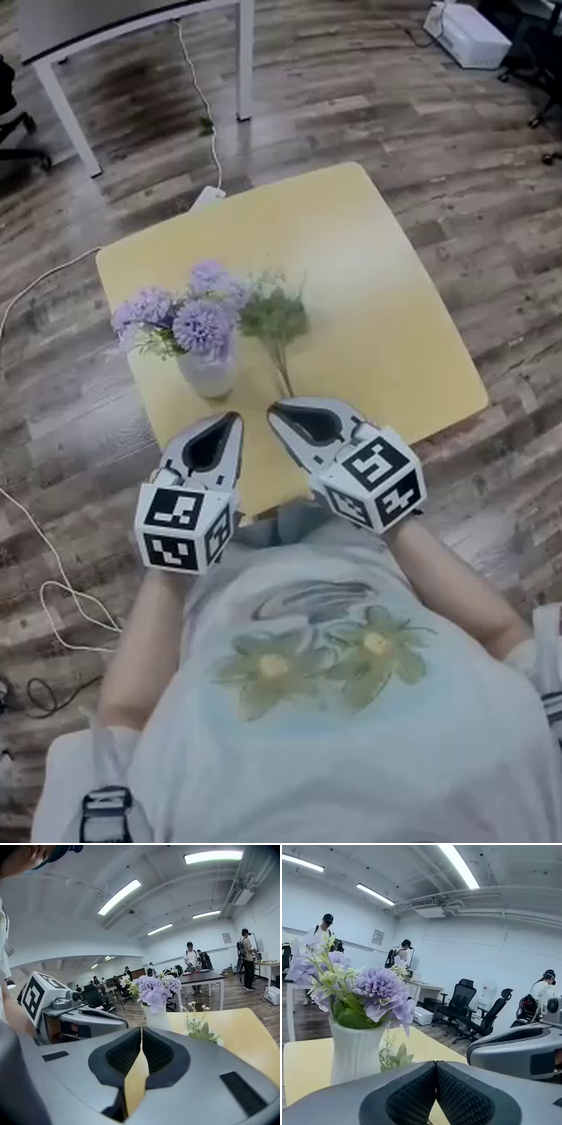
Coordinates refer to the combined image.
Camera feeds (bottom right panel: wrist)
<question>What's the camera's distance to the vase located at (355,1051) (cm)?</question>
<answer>15.7</answer>
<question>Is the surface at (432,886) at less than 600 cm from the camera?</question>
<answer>Yep.</answer>
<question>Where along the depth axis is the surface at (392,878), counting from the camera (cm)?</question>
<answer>364.0</answer>
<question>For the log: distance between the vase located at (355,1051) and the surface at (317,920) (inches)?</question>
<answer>222.5</answer>
